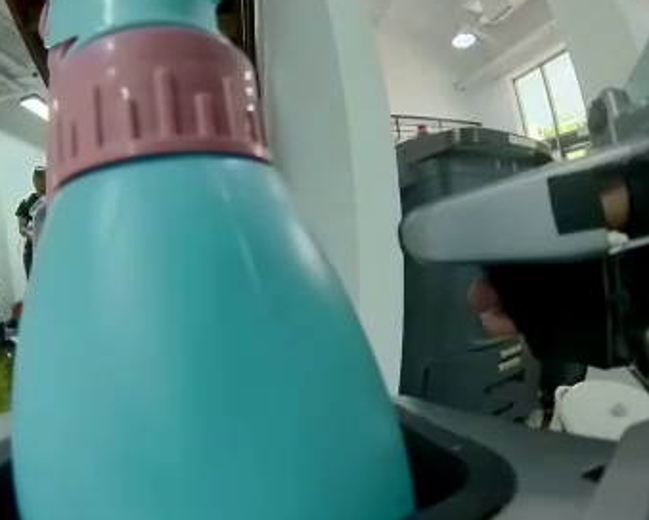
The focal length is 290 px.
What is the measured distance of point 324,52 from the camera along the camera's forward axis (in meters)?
0.611

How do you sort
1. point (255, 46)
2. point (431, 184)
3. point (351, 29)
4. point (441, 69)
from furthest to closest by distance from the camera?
point (441, 69) → point (255, 46) → point (431, 184) → point (351, 29)

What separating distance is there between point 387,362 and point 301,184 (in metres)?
0.669

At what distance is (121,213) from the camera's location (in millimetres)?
40

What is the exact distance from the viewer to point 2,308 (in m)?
1.613

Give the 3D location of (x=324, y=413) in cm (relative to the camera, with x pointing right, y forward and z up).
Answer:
(0.1, 4.8, -2.7)

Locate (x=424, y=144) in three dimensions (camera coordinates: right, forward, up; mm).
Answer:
(271, 754, 300)

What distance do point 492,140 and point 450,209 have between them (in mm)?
791

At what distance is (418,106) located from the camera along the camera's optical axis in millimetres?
6652

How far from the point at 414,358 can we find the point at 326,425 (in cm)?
82.5

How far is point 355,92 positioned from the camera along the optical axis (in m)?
0.552

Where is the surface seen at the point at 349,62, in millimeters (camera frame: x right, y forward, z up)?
(71, 546, 406)

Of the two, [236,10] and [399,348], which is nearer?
[399,348]

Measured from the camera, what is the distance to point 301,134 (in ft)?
3.134

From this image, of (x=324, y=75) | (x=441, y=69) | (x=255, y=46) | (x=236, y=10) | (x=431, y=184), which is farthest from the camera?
(x=441, y=69)

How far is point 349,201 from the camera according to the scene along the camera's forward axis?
1.973 feet

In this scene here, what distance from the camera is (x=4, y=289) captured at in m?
1.661

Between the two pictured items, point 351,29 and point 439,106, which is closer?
point 351,29

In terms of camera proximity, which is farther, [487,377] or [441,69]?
[441,69]

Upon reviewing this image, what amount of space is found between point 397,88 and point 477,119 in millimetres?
2359

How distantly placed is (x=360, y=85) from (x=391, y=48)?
752.4 cm

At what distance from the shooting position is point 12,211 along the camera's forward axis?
5.892ft

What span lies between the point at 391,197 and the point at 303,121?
49.0 cm
